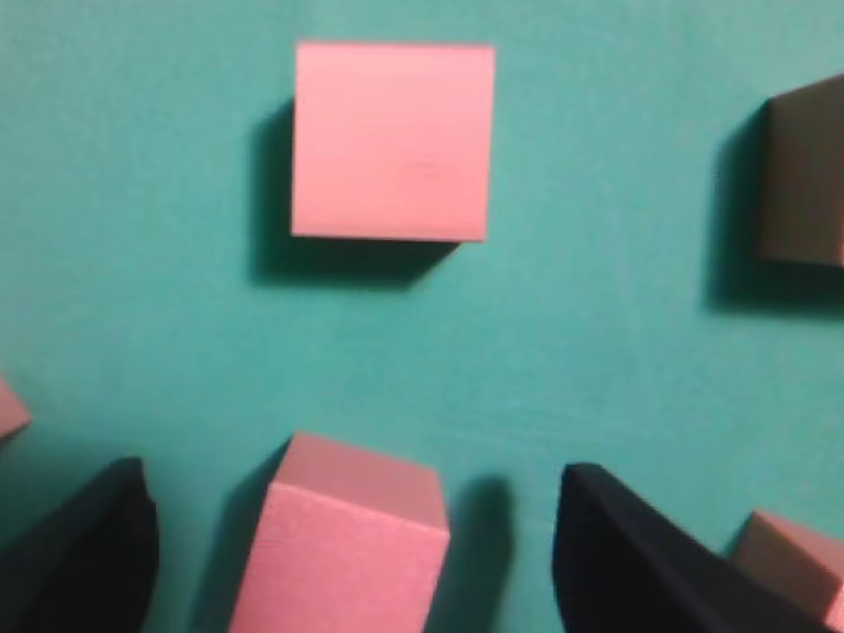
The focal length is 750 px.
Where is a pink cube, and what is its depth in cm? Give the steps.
Pixel: (352, 535)
Endpoints: (254, 541), (433, 592)
Size in pixels = sqrt((433 - 254)^2 + (592 - 541)^2) = 186 px
True size ≈ 3.0 cm
Distance from the camera = focal length * true size / size in pixels = 750 * 3.0 / 186 = 12.1 cm
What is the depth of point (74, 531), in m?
0.091
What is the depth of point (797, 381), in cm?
14.8
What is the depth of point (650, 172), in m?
0.145
